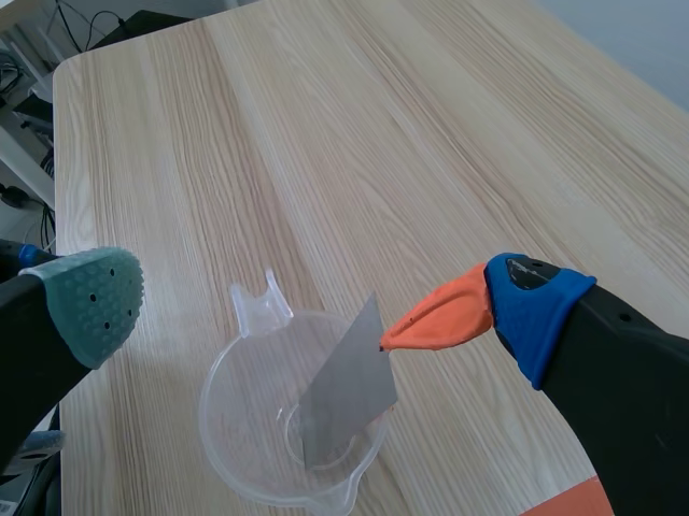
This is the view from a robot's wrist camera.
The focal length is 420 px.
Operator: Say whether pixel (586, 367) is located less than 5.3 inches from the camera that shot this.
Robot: yes
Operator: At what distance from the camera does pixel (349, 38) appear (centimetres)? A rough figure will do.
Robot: 54 centimetres
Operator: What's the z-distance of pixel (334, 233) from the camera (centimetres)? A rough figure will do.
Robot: 37 centimetres
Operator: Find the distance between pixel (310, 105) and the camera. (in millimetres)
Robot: 467 millimetres
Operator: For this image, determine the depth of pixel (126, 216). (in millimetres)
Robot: 399 millimetres
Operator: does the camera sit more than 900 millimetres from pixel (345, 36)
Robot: no
